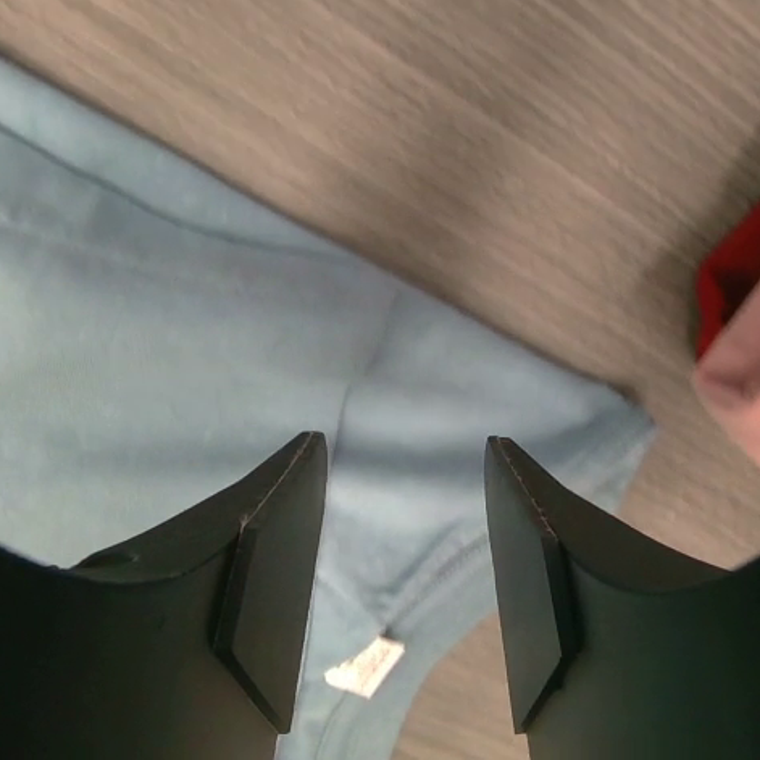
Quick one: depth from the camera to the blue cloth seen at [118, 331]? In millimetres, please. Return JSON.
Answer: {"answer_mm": 190}
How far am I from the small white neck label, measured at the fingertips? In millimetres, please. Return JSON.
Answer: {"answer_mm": 134}
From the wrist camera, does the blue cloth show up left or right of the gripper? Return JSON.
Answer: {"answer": "left"}
